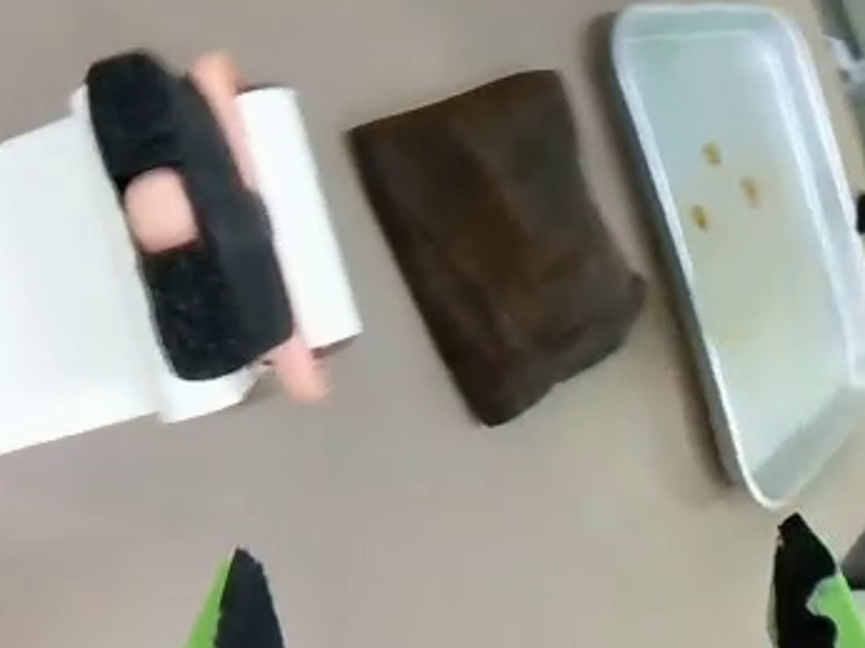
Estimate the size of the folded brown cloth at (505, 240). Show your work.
Physical size ≈ 16.5 cm
Opposite edges: (447, 97), (563, 382)
Size in the image = sqrt((563 - 447)^2 + (382 - 97)^2) = 308 px
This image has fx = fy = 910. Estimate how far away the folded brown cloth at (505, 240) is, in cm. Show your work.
Distance from the camera = focal length * physical size / size in the image = 910 * 16.5 / 308 = 48.8 cm
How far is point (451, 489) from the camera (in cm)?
43.7
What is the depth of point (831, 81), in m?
0.88
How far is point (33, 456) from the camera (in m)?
0.31
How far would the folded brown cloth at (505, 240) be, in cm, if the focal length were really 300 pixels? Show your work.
Distance from the camera = focal length * physical size / size in the image = 300 * 16.5 / 308 = 16.1 cm
